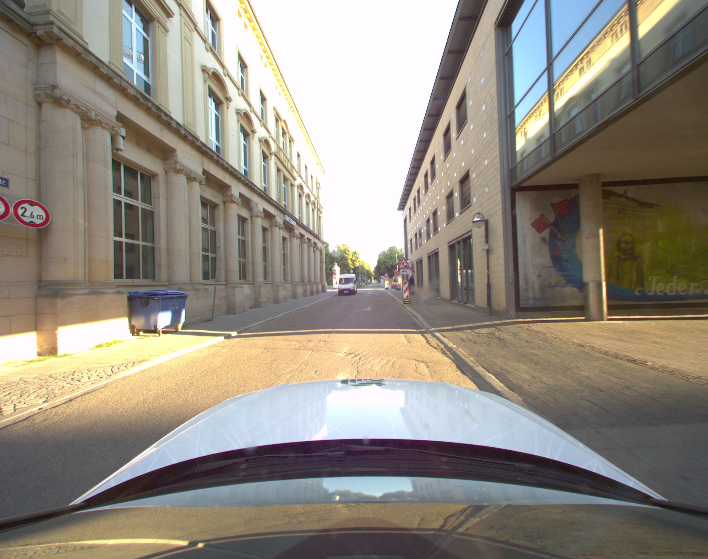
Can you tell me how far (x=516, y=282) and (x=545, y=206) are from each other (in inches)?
102

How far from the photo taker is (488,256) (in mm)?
9725

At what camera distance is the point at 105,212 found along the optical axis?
273 inches

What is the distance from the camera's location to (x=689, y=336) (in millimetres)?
5503

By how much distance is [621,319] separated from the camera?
7.59m

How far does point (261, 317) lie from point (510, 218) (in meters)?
10.8

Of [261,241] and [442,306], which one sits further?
[261,241]

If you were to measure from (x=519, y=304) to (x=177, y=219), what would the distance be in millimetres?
12222

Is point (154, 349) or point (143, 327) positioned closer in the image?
point (154, 349)

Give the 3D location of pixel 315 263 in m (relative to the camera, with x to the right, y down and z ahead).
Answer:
(-5.42, -1.79, 33.11)

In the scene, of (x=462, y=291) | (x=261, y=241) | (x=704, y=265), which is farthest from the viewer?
(x=261, y=241)

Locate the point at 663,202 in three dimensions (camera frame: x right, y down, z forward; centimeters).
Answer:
(953, -234, 828)

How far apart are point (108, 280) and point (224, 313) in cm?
605

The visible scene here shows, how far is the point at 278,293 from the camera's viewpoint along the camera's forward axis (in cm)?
1916

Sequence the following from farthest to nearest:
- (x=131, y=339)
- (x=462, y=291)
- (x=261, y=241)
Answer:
1. (x=261, y=241)
2. (x=462, y=291)
3. (x=131, y=339)

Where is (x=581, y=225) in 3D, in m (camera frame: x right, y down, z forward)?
(6.68, -1.56, 7.94)

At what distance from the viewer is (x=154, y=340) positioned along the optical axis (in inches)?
292

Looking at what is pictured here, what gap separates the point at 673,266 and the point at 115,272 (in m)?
16.6

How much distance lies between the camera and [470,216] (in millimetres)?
11501

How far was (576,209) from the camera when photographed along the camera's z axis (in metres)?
8.41

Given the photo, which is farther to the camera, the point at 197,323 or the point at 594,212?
the point at 197,323

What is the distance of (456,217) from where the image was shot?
13.4 meters

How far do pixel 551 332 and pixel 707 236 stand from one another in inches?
272
